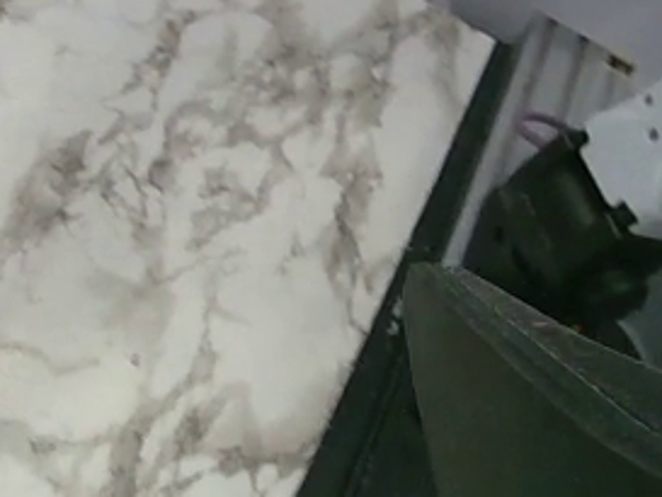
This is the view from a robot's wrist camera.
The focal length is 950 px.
Is the spot at (411, 418) at less than 130 cm from the camera? Write 1 for yes and 0 for no.
1
does the camera sit more than 23 cm from the spot at (655, 183)
Write 1 for yes and 0 for no.
1
Which is nearer to the camera, would you say: the spot at (461, 3) or the spot at (612, 410)?
the spot at (612, 410)
Check which of the spot at (318, 110) and the spot at (253, 263) is farther from the camera.
the spot at (318, 110)
Where along the depth axis is the spot at (158, 59), counting from the camera? Roughly is fine.
about 63 cm
Straight-line distance, the spot at (612, 410) to the spot at (318, 110)? Roughly is fine.
about 58 cm
